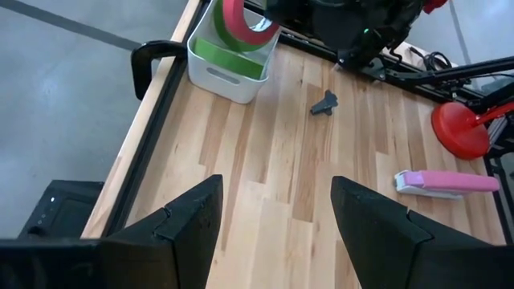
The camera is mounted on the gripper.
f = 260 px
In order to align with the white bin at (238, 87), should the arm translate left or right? Left.
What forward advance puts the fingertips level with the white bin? 0.363 meters.
